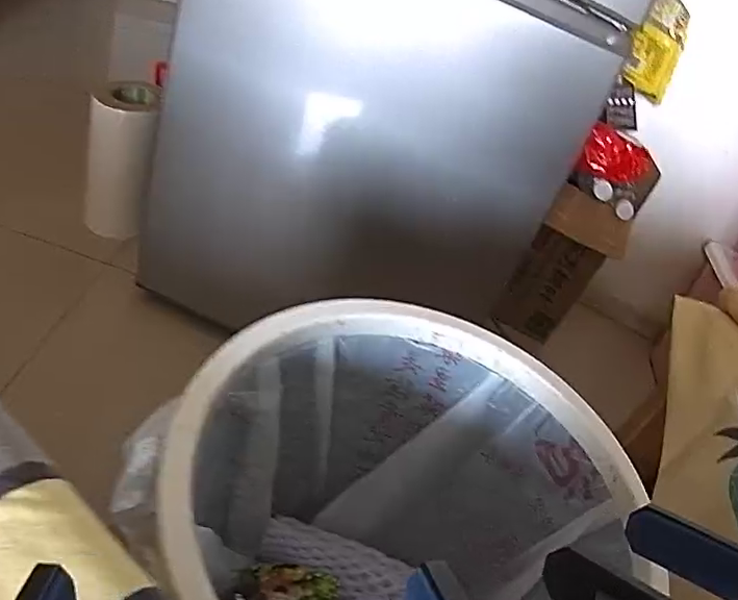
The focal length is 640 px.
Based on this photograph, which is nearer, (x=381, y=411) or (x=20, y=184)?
(x=381, y=411)

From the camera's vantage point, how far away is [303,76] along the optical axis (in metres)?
0.676

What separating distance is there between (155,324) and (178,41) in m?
0.422

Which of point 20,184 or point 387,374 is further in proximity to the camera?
point 20,184

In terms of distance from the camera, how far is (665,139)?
1.132 metres

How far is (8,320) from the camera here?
813mm

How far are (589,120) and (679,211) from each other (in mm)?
698

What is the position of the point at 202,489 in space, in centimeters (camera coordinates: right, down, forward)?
(-7.3, 8.4, 26.8)

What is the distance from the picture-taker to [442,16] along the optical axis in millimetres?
610

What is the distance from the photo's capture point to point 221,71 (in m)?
0.690

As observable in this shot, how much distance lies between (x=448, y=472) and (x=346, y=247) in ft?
1.522

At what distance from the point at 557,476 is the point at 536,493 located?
0.018 m

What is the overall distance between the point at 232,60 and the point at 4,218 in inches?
22.62

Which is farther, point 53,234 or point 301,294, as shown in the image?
point 53,234

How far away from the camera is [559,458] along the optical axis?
338 millimetres

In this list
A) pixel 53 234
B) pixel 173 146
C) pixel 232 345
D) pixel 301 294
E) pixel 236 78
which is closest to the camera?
pixel 232 345

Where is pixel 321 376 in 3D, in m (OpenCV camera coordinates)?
(-0.025, 0.040, 0.331)

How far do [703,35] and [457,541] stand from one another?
1.075 meters

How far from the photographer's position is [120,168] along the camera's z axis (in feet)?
3.074

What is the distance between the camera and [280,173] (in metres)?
0.753

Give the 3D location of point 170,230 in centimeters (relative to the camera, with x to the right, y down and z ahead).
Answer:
(-26.5, -9.8, 83.9)

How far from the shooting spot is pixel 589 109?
2.101 ft

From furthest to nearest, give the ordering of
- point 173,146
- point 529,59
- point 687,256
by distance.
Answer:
point 687,256
point 173,146
point 529,59
